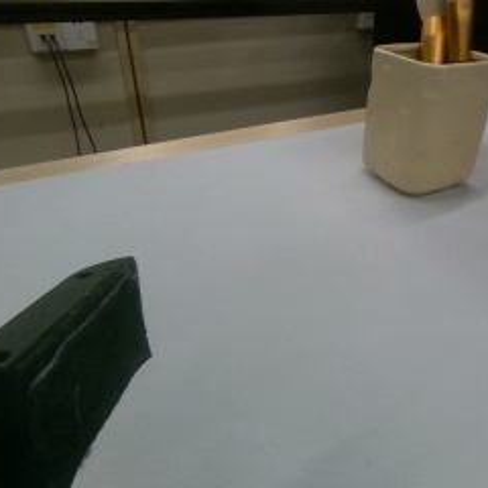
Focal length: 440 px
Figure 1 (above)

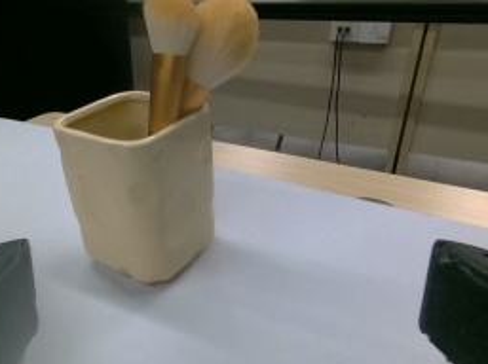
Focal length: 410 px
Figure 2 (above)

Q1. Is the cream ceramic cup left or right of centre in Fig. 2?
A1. Left.

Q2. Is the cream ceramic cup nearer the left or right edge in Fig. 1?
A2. Right.

